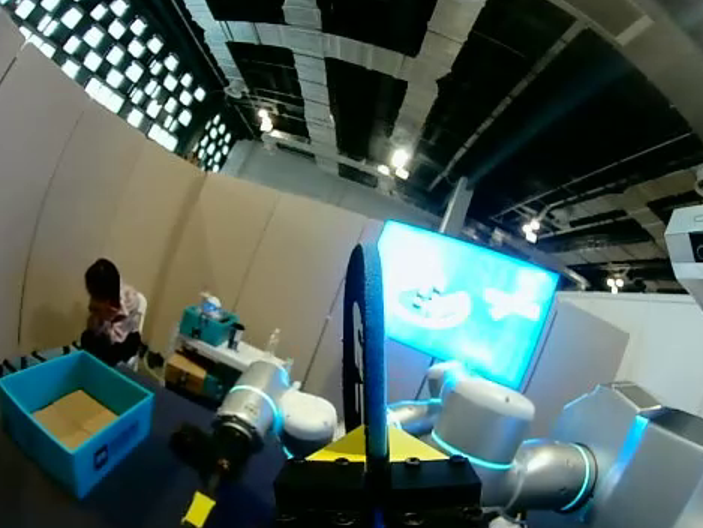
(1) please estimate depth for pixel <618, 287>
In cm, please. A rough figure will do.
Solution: That's 578 cm.
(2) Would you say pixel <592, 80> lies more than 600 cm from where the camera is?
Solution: no
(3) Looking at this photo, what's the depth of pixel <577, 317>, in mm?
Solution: Around 2016 mm.
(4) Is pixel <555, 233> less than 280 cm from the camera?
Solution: no
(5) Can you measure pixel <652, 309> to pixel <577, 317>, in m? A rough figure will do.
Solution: That's roughly 0.79 m.
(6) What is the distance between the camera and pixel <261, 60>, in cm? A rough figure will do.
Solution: Roughly 481 cm from the viewpoint.
